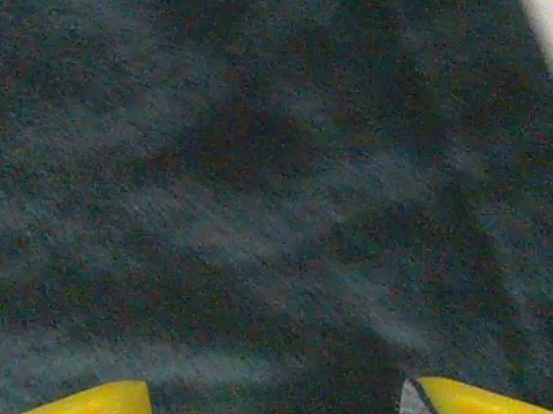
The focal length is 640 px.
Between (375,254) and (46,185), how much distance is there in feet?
0.25

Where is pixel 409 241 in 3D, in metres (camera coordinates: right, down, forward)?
(0.028, 0.007, 0.133)

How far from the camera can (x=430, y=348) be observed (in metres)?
0.14

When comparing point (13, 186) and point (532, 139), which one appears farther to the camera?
point (13, 186)

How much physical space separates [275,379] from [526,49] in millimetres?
93

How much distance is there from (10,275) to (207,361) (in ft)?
0.18

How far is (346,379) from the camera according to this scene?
0.494 feet

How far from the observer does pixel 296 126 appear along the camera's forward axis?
12.8 centimetres

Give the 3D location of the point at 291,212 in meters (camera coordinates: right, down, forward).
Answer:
(0.003, 0.001, 0.136)

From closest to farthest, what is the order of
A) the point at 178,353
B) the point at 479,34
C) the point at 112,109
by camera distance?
1. the point at 479,34
2. the point at 112,109
3. the point at 178,353

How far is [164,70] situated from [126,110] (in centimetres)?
1.3

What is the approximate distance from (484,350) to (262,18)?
8.5cm

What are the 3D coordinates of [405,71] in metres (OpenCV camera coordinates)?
(0.024, -0.025, 0.119)

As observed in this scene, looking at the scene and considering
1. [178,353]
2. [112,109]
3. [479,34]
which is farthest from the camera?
[178,353]

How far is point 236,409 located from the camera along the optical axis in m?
0.16

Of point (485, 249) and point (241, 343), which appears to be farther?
point (241, 343)

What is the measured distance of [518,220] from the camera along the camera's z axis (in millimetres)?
126

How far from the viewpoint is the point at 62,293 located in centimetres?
15.8

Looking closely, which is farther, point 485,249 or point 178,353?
point 178,353

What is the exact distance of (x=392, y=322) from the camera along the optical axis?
14.2 centimetres

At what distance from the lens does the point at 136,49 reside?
0.13 m

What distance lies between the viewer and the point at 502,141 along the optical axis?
0.12 meters

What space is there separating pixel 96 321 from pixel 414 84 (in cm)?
9.7
